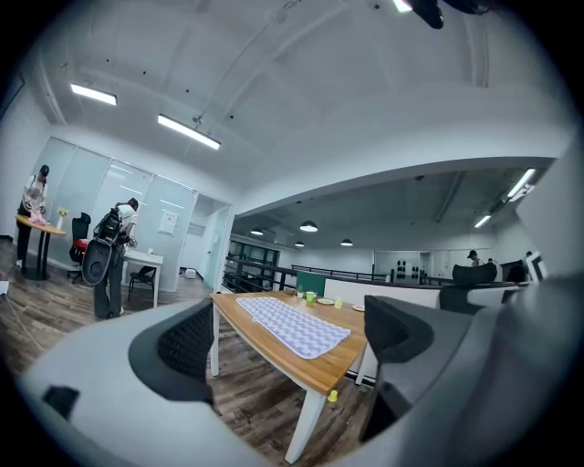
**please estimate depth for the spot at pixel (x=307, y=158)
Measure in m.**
2.19 m

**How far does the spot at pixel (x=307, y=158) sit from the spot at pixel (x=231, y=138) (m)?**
1.86 m

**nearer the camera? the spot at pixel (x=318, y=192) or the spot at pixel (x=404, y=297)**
the spot at pixel (x=404, y=297)

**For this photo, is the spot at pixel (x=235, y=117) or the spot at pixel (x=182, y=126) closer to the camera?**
the spot at pixel (x=182, y=126)

